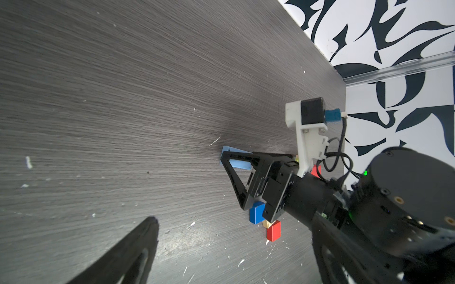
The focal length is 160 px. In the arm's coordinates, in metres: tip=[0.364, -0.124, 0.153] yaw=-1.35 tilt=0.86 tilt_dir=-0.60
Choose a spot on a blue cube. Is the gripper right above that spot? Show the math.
Blue cube: at (256, 210)
Going straight down, the gripper lands at: (160, 186)
Error right in the picture ~ 0.165 m
Error up in the picture ~ -0.062 m
Picture right, in the arm's axes = (cos(yaw), sin(yaw)) = (cos(-1.35), sin(-1.35)) = (0.219, -0.976)
Picture up, in the arm's axes = (-sin(yaw), cos(yaw)) = (0.976, 0.219)
Move = error right * picture right + error up * picture up = 0.165 * (0.219, -0.976) + (-0.062) * (0.976, 0.219) = (-0.024, -0.175) m
New position = tip + move = (0.364, -0.124) + (-0.024, -0.175) = (0.340, -0.299) m
Distance to move = sqrt((-0.024)**2 + (-0.175)**2) = 0.177 m
Lined up (within 0.02 m)? 0.177 >= 0.02, so no
